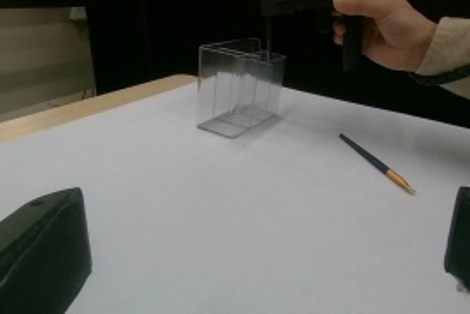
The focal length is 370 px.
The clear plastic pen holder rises 100 millimeters from the table.
